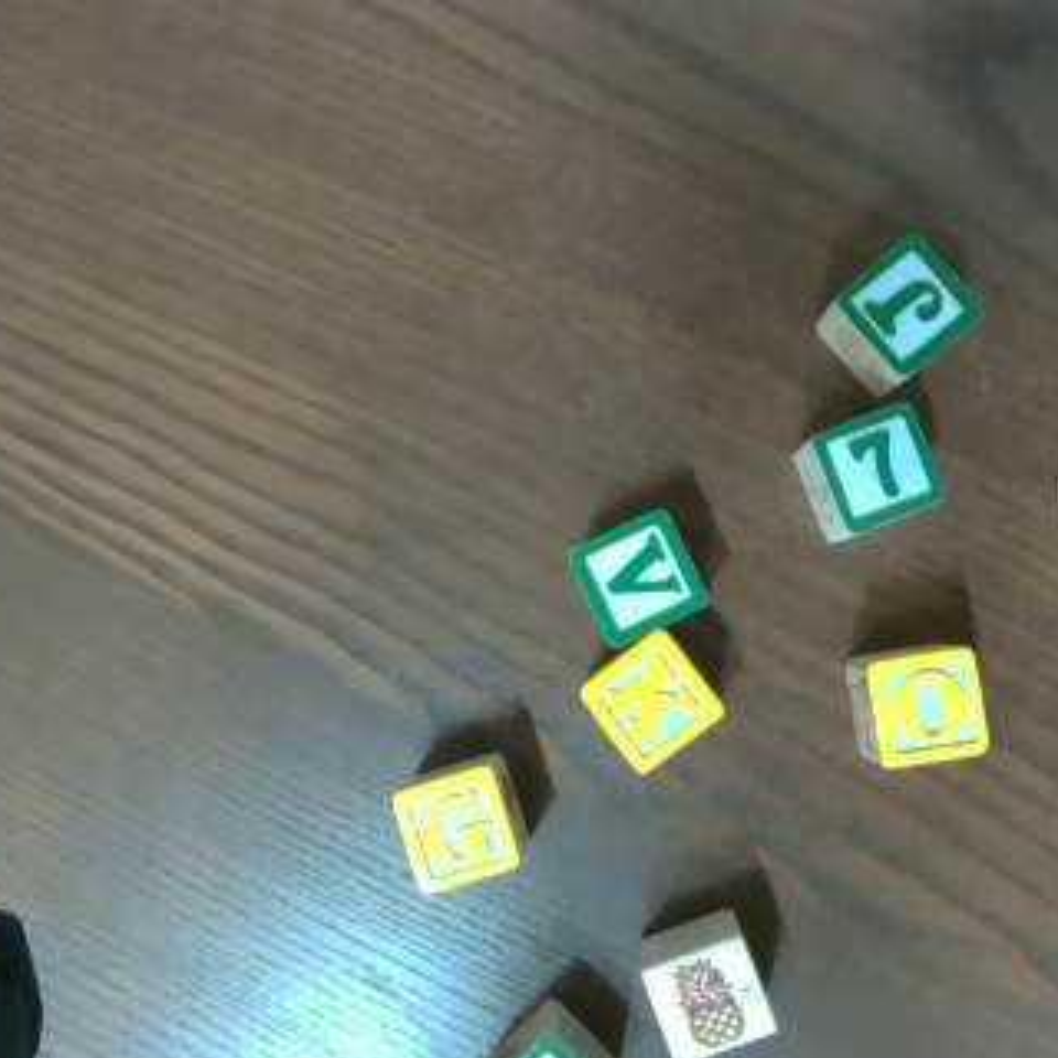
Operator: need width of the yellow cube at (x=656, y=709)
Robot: approx. 2.9 centimetres
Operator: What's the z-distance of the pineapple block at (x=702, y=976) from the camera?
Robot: approx. 29.7 centimetres
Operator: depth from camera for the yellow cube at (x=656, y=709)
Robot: approx. 29.9 centimetres
